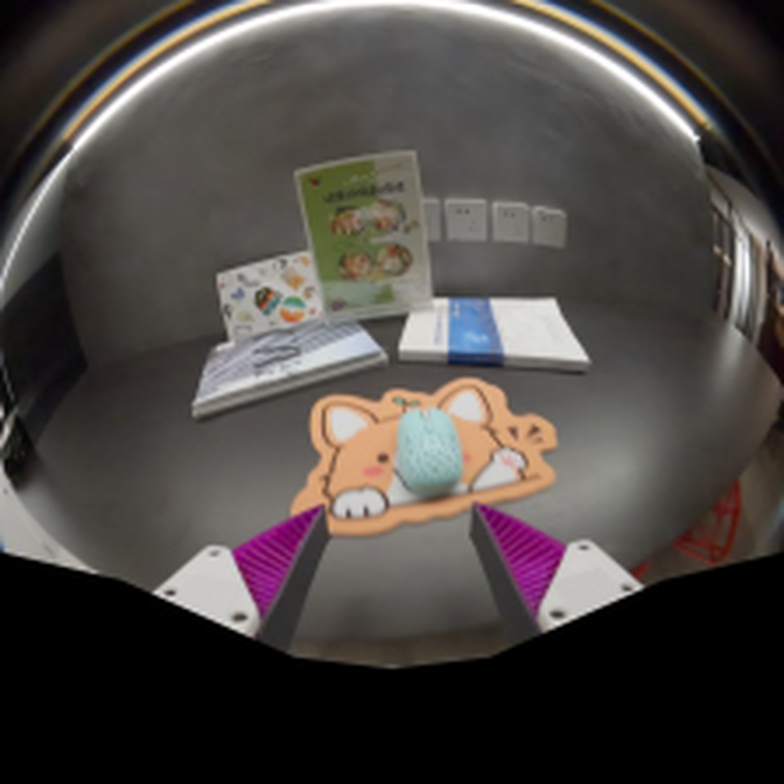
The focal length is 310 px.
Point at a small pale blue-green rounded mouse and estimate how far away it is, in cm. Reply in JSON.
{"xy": [425, 449], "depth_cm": 26.3}
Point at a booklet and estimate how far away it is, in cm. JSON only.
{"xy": [281, 365], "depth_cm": 45.8}
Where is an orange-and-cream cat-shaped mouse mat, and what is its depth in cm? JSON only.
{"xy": [351, 439], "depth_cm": 32.8}
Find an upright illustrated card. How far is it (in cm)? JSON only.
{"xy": [362, 232], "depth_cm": 49.2}
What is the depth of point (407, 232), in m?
0.497
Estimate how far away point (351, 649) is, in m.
0.154
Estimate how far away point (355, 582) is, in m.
0.201
